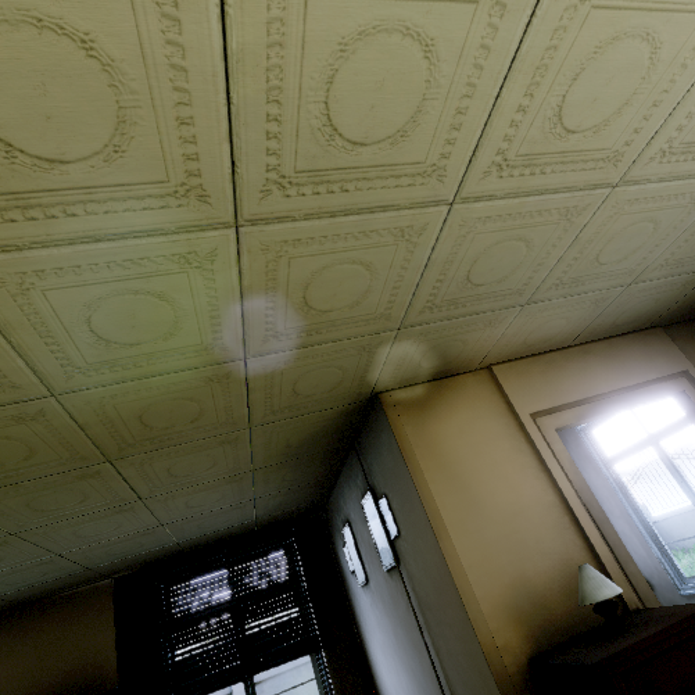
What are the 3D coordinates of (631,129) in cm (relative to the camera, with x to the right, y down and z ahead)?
(131, -100, 208)

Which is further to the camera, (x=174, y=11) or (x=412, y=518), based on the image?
(x=412, y=518)

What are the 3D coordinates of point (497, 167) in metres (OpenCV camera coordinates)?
(0.67, -0.80, 2.00)

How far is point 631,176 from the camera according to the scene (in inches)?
93.7

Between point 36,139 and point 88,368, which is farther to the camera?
point 88,368

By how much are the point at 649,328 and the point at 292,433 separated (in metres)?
3.72

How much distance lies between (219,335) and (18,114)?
127 centimetres

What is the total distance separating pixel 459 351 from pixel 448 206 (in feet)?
5.34

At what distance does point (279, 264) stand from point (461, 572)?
7.77 ft

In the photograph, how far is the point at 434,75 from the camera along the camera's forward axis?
154cm

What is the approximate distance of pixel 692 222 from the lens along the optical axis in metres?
3.01

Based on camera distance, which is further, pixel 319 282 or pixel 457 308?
pixel 457 308

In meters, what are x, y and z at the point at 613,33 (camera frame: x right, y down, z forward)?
(0.96, -1.14, 1.64)

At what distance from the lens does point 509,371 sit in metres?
3.94

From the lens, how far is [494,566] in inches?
119

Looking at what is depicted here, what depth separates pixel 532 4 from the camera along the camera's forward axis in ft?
4.78

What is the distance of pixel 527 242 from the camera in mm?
2563

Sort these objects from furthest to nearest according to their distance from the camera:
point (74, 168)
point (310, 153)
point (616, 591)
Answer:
point (616, 591)
point (310, 153)
point (74, 168)

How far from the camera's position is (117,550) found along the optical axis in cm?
495

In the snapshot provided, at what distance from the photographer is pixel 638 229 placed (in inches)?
112

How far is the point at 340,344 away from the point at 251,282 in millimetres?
891

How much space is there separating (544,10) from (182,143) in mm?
1263

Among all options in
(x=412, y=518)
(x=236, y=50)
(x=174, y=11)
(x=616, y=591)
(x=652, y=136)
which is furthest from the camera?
(x=412, y=518)
